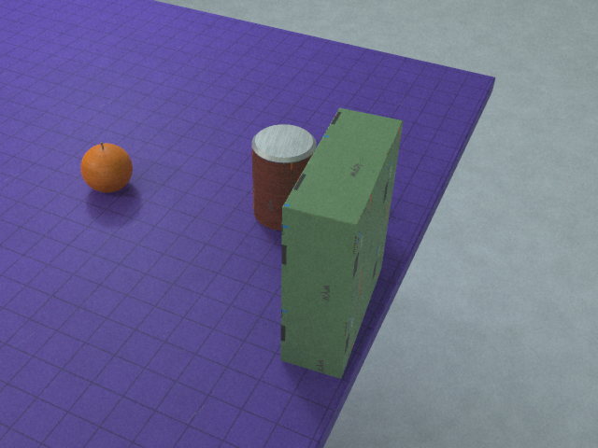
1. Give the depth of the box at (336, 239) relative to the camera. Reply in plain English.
The box at (336, 239) sits about 540mm away.
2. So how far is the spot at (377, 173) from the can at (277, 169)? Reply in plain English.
That's roughly 197mm.
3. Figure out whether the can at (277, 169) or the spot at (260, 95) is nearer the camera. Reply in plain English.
The can at (277, 169) is closer.
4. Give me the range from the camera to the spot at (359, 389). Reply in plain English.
Looks like 1463mm.
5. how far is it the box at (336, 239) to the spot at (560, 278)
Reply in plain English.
Around 1355mm.
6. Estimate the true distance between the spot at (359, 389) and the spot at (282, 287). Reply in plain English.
My estimate is 927mm.
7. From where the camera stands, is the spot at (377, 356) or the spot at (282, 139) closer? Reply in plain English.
The closer one is the spot at (282, 139).
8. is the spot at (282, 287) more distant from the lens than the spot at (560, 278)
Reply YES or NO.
NO
